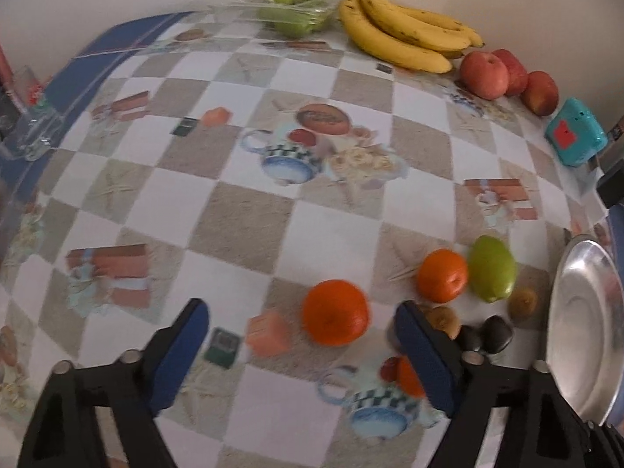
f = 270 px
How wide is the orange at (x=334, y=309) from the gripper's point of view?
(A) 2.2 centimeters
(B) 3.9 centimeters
B
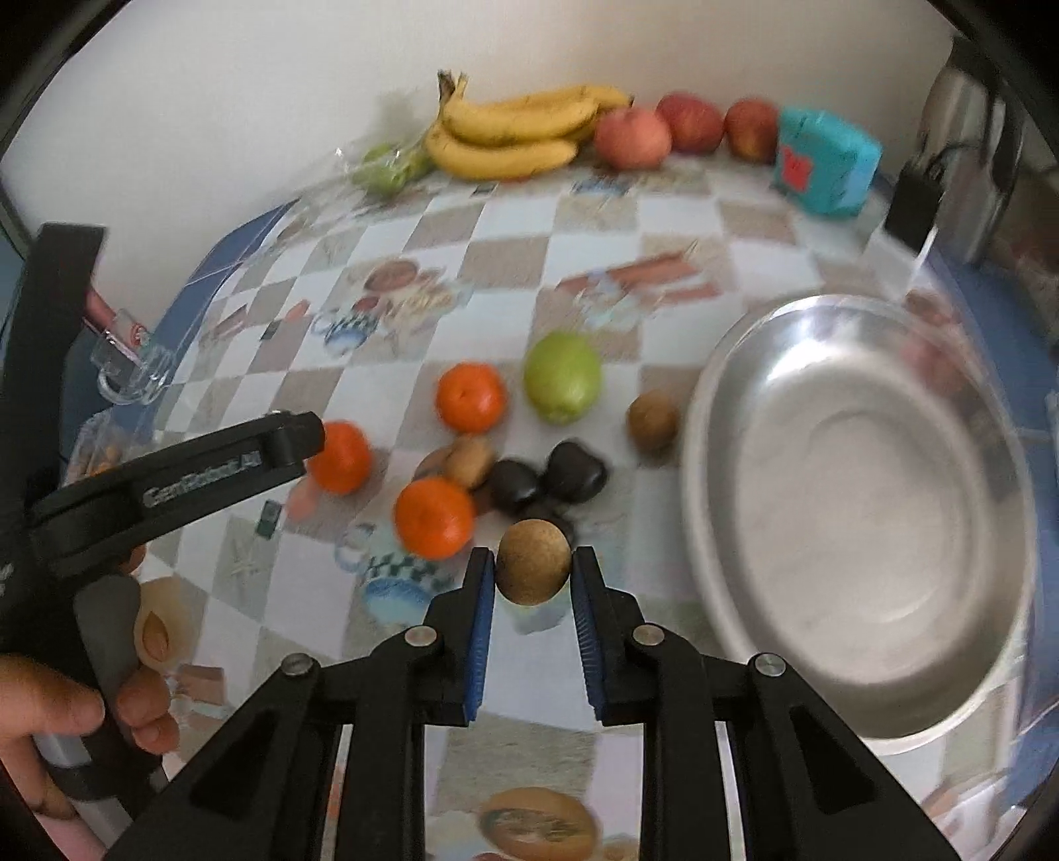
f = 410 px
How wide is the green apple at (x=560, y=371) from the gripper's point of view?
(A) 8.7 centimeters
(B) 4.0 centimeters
B
